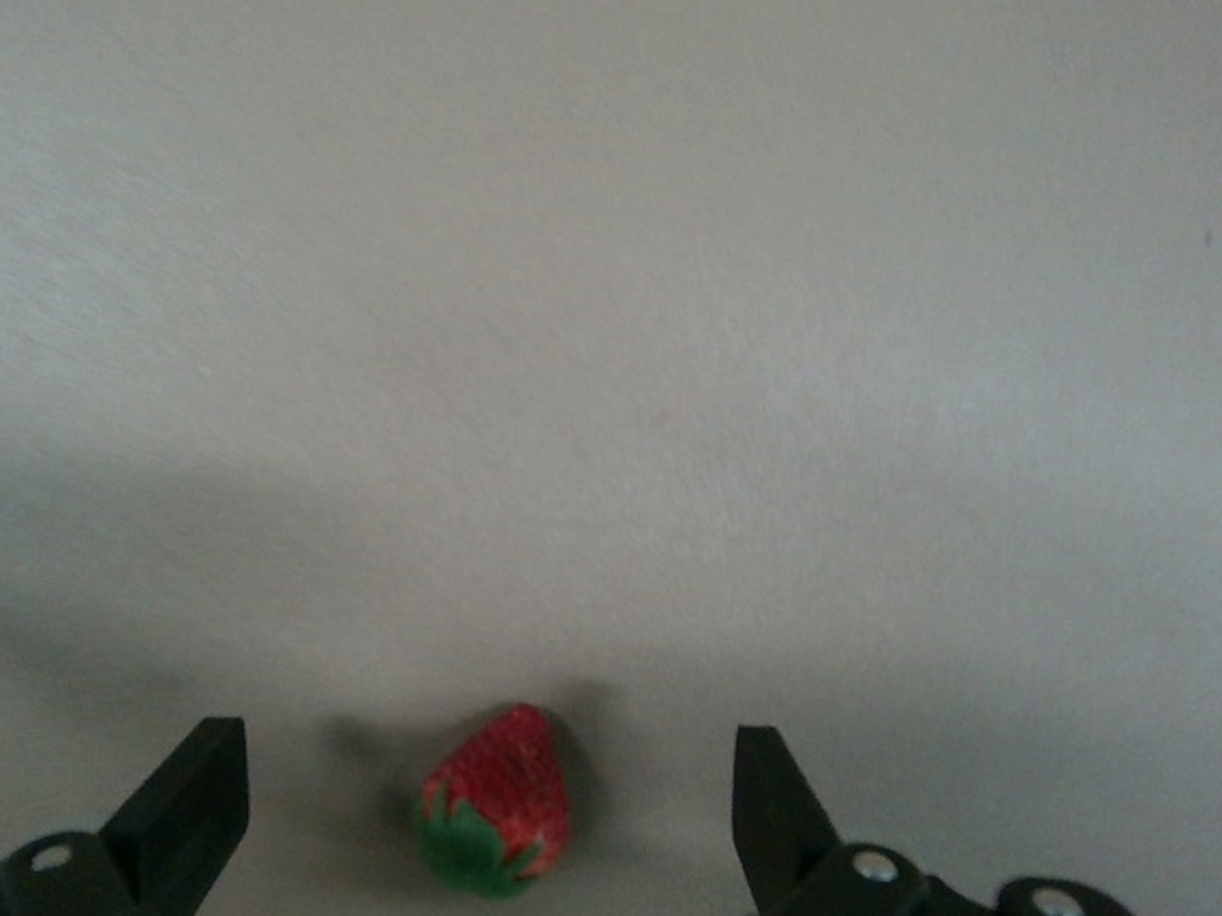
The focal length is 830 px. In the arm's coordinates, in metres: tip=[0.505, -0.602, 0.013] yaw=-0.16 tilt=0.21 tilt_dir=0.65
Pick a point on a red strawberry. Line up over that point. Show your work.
Red strawberry: at (491, 818)
Going straight down, the gripper lands at: (490, 767)
Offset right in the image ≈ -0.001 m
Offset up in the image ≈ -0.008 m
Image right, in the arm's axes = (cos(yaw), sin(yaw)) = (cos(-0.16), sin(-0.16)) = (0.987, -0.159)
Image up, in the arm's axes = (-sin(yaw), cos(yaw)) = (0.159, 0.987)
Move = offset right × image right + offset up × image up = -0.001 × (0.987, -0.159) + (-0.008) × (0.159, 0.987) = (-0.002, -0.008) m
Target = tip + move = (0.505, -0.602) + (-0.002, -0.008) = (0.503, -0.610) m
Distance to move = √((-0.002)² + (-0.008)²) = 0.008 m
Lined up before moving (within 0.02 m)? 0.008 < 0.02, so yes
